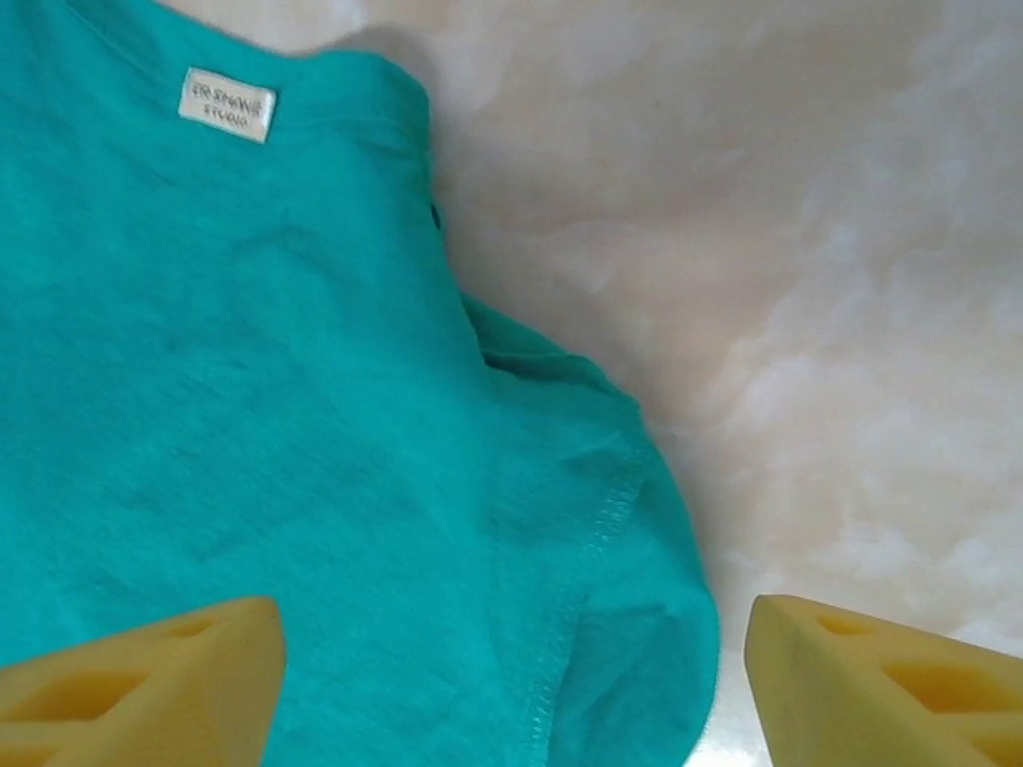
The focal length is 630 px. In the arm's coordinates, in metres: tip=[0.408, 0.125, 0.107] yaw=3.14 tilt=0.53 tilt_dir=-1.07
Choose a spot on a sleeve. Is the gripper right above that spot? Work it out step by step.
Sleeve: pixel (638, 639)
Going straight down, the gripper lands at: (589, 528)
Offset right in the image ≈ 0.011 m
Offset up in the image ≈ -0.032 m
Image right, in the arm's axes = (cos(yaw), sin(yaw)) = (cos(3.14), sin(3.14)) = (-1.000, 0.002)
Image up, in the arm's axes = (-sin(yaw), cos(yaw)) = (-0.002, -1.000)
Move = offset right · image right + offset up · image up = 0.011 · (-1.000, 0.002) + (-0.032) · (-0.002, -1.000) = (-0.011, 0.032) m
Target = tip + move = (0.408, 0.125) + (-0.011, 0.032) = (0.397, 0.157) m
Length of the move = √((-0.011)² + 0.032²) = 0.034 m
Lined up (within 0.02 m)? 0.034 ≥ 0.02, so no
